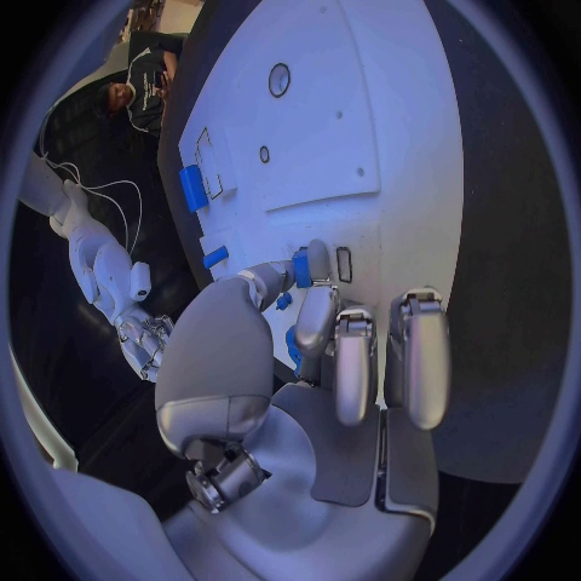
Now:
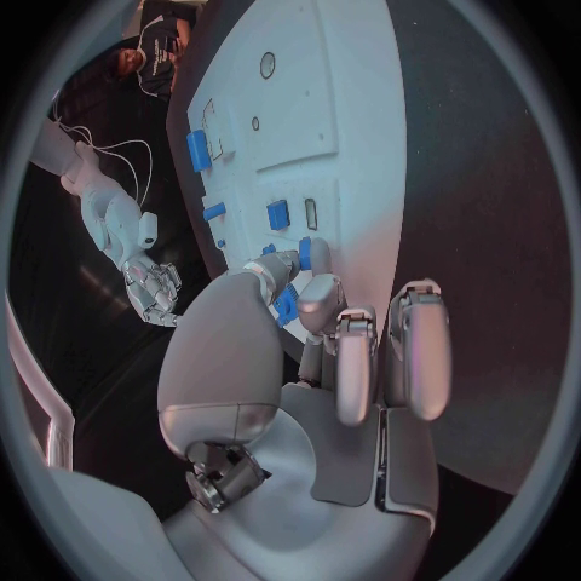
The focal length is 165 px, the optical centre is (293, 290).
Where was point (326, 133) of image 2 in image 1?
[367, 167]
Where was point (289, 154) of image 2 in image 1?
[315, 192]
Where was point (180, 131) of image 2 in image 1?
[173, 167]
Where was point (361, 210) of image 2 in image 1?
[407, 259]
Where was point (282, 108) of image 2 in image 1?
[302, 133]
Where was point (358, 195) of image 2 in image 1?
[405, 243]
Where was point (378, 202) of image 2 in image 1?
[428, 251]
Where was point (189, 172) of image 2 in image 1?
[184, 212]
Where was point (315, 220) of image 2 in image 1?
[349, 272]
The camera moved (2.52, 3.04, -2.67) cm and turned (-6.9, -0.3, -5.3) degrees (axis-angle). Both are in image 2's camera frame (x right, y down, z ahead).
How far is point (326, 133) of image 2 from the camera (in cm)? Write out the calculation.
Same point in image 1: (367, 167)
Lens distortion: too large to triangulate
Depth ≈ 10.1 cm
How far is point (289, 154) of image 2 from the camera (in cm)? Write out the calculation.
Same point in image 1: (315, 192)
Lens distortion: too large to triangulate
Depth ≈ 12.9 cm
